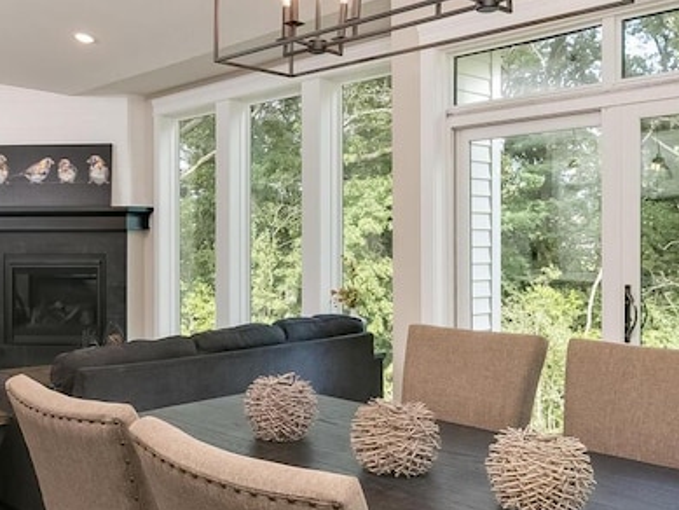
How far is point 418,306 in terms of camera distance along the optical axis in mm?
4435

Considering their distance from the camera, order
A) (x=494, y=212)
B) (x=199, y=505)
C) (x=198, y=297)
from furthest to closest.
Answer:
(x=198, y=297) > (x=494, y=212) > (x=199, y=505)

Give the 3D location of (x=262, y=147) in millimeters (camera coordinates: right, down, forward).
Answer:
(-631, -878, 6290)

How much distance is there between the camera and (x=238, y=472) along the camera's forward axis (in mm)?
1081

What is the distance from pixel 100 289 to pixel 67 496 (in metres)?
5.77

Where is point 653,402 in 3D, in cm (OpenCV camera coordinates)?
(86, 40, 223)

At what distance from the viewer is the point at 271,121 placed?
6.23 meters

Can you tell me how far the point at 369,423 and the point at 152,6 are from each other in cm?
405

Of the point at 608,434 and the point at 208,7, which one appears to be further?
the point at 208,7

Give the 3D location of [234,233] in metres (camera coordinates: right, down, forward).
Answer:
(-0.87, -0.18, 6.37)

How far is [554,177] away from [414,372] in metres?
1.73

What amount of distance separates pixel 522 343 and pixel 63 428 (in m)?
1.57

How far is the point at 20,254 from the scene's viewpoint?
7083 mm

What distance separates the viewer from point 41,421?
1556mm

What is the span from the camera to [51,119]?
23.7 feet

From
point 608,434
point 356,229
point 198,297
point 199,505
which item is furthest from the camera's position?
point 198,297

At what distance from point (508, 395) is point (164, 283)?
5100mm

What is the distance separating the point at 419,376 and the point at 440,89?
215 centimetres

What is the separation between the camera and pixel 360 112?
5551 millimetres

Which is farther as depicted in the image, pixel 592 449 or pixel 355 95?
pixel 355 95

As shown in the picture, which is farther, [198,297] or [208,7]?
[198,297]

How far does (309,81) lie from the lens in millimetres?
5627

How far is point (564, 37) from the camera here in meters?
4.02
